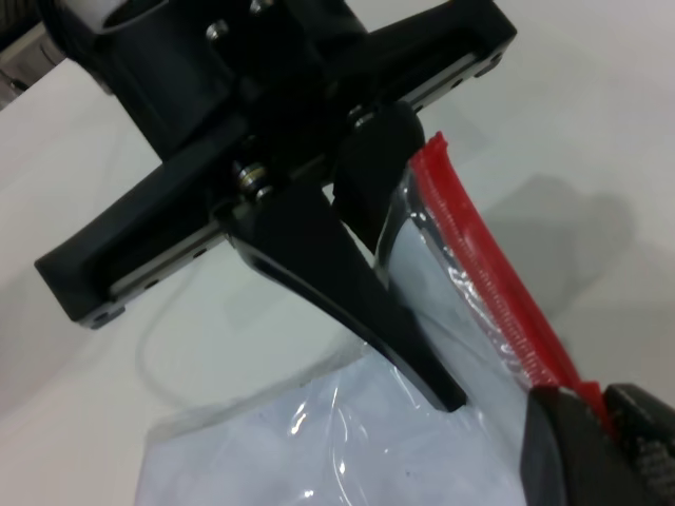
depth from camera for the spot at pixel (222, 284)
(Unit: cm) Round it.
27
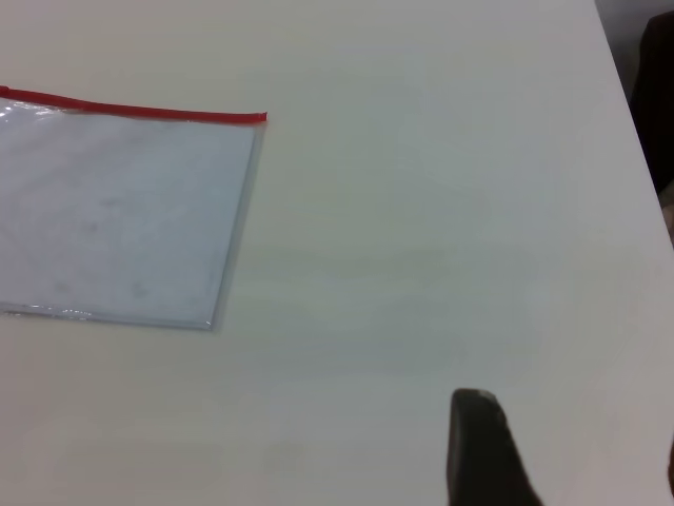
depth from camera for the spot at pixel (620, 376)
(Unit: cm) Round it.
46
